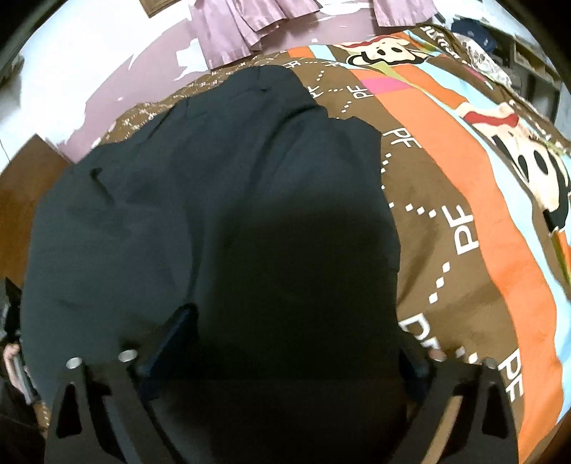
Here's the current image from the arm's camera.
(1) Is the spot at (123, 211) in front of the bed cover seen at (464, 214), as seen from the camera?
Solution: No
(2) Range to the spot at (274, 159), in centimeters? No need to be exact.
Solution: Seen from the camera, the spot at (274, 159) lies at a depth of 13 centimeters.
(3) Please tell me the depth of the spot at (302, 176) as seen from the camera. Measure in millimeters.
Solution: In camera coordinates, the spot at (302, 176) has a depth of 124 millimeters.
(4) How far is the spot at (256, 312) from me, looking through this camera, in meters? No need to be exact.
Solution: From the viewpoint of this photo, the spot at (256, 312) is 0.10 meters away.
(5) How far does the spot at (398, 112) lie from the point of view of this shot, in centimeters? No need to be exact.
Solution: The spot at (398, 112) sits 17 centimeters from the camera.
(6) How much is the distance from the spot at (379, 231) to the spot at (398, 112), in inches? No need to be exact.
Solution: A string stretched from the spot at (379, 231) to the spot at (398, 112) would measure 6 inches.
